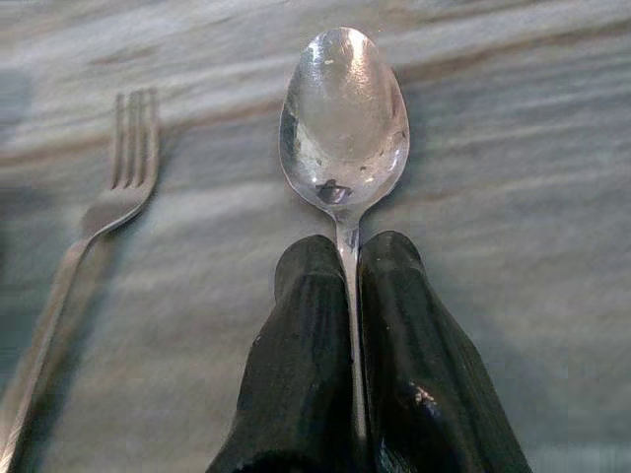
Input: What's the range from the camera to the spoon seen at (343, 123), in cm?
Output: Approximately 12.1cm
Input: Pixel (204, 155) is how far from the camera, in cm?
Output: Approximately 14.2cm
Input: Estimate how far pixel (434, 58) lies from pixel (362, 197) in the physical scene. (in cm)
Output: Approximately 6.5cm
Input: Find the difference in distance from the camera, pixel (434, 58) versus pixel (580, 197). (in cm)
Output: Approximately 4.3cm
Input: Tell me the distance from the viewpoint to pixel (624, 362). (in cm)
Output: Approximately 7.7cm
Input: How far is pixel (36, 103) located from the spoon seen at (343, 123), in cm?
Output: Approximately 17.4cm
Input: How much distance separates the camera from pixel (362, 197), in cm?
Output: Approximately 11.5cm
